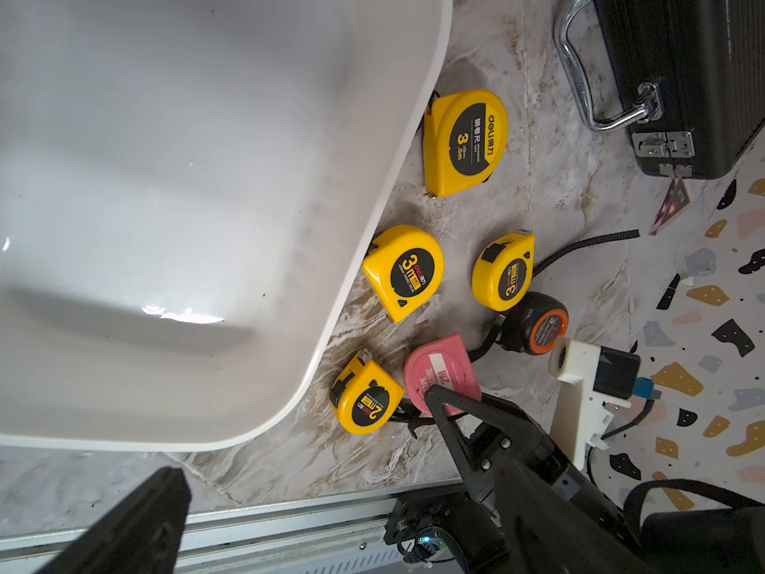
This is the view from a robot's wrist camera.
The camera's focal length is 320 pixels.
**Question:** What planar nudge makes the fingers point straight at the black case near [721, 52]?
**Answer:** 249 mm right, then 128 mm up

**Question:** Would a 500 mm advance of the TCP along its approach vector fall short of the black case?
**Answer:** no

